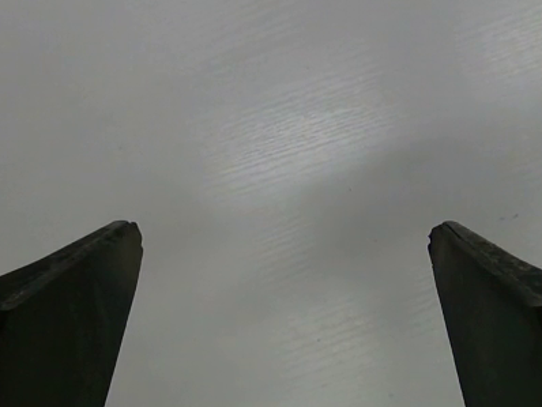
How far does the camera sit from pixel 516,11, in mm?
Approximately 275 mm
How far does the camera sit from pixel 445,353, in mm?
Approximately 302 mm
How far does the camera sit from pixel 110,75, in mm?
Approximately 324 mm
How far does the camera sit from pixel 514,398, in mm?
Approximately 94 mm
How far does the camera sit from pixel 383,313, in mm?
Approximately 307 mm
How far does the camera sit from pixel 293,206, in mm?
Approximately 311 mm
